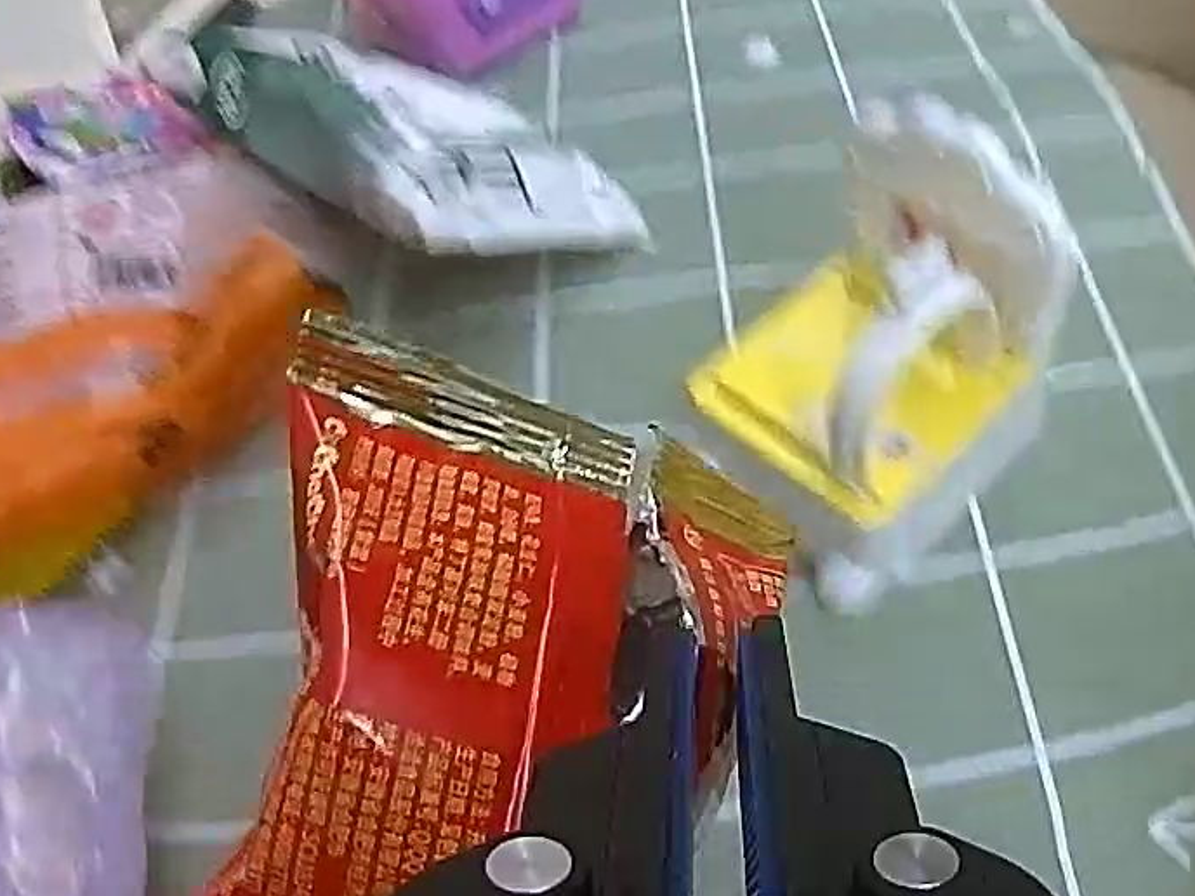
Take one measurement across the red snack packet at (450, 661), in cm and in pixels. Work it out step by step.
Actual size ≈ 3.5 cm
Edge pixels: (302, 634), (608, 690)
Apparent size = √((608 − 302)² + (690 − 634)²) = 311 px
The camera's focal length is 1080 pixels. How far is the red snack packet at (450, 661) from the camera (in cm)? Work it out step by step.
Distance from the camera = focal length × actual size ÷ apparent size = 1080 × 3.5 ÷ 311 = 12.2 cm
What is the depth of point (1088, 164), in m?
0.308
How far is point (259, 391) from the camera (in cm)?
26.4
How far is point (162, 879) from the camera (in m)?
0.194
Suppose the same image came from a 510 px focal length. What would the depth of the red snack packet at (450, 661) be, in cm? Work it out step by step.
Distance from the camera = focal length × actual size ÷ apparent size = 510 × 3.5 ÷ 311 = 5.7 cm
